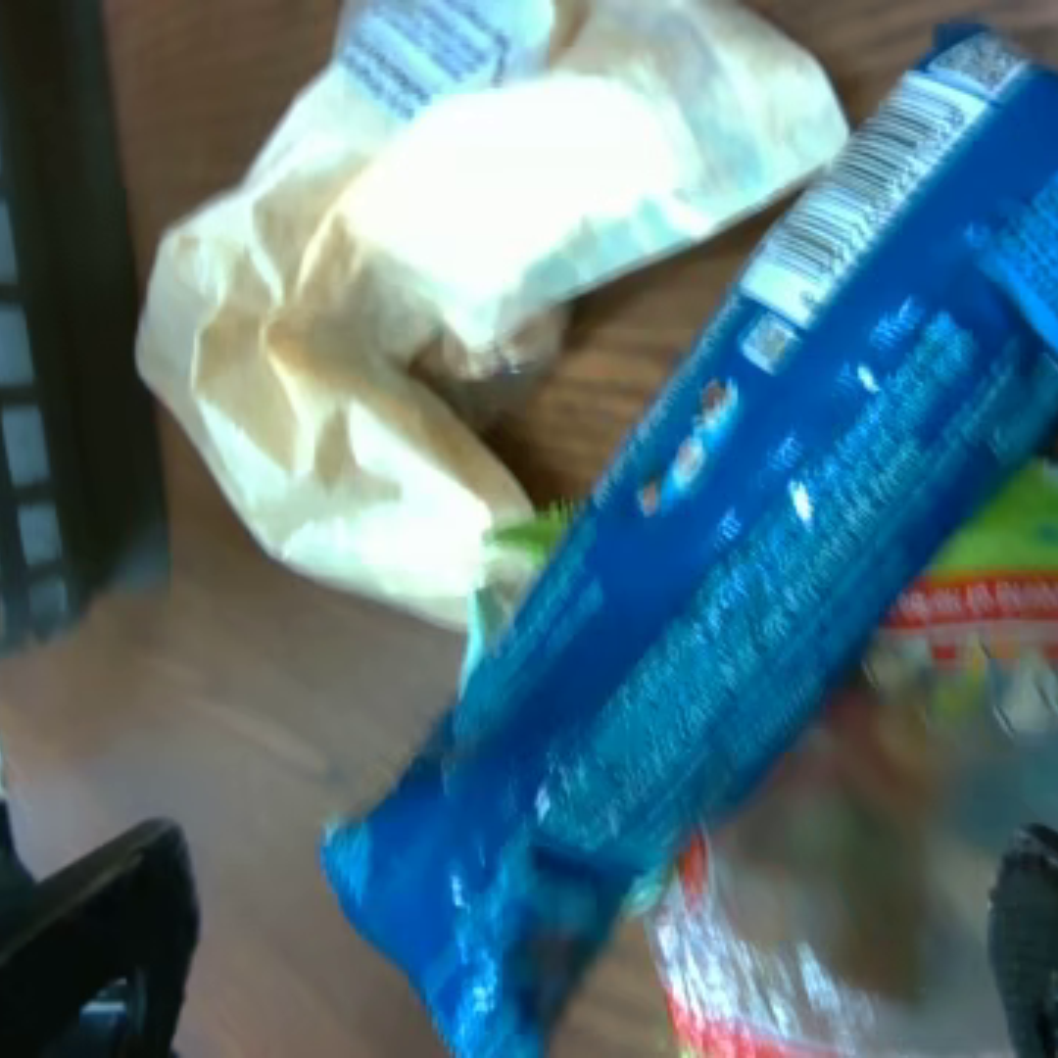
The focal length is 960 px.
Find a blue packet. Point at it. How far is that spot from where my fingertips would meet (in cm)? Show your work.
Where the fingertips would meet: at (585, 873), depth ≈ 9.5 cm
Blue packet: at (1030, 201), depth ≈ 12.0 cm
Forward = object depth - fingertip depth = 12.0 - 9.5 = 2.5 cm
Right of the fingertips ≈ 5.6 cm
Down from the fingertips ≈ -7.6 cm
Distance = √(forward² + right² + down²) = √(2.5² + 5.6² + (-7.6)²) = 9.8 cm
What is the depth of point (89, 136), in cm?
36.0
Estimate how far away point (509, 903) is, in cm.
13.5
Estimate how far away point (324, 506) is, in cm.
21.9
